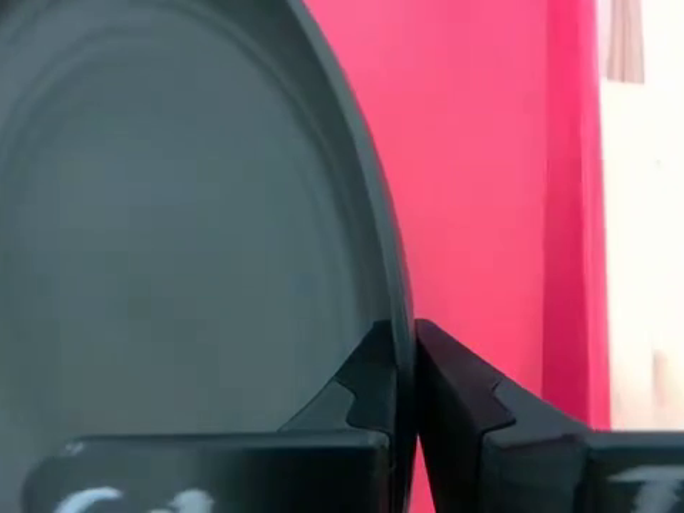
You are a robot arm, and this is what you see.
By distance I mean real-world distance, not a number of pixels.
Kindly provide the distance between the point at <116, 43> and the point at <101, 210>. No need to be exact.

50 mm.

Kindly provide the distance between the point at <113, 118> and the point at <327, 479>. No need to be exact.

141 mm.

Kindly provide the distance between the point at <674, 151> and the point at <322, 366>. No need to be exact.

225 mm.

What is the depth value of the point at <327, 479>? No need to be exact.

36 mm.

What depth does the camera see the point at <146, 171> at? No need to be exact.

140 mm.

